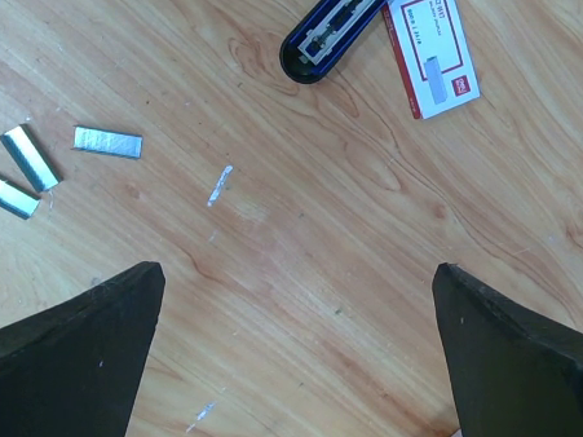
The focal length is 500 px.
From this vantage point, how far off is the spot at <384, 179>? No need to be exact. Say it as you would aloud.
thirty centimetres
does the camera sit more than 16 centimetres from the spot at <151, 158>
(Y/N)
Y
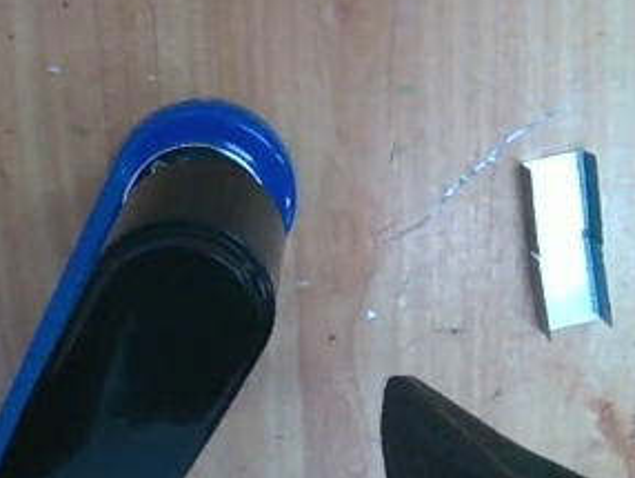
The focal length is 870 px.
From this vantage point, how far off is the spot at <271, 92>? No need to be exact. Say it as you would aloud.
seventeen centimetres
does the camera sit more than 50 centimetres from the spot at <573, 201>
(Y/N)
N
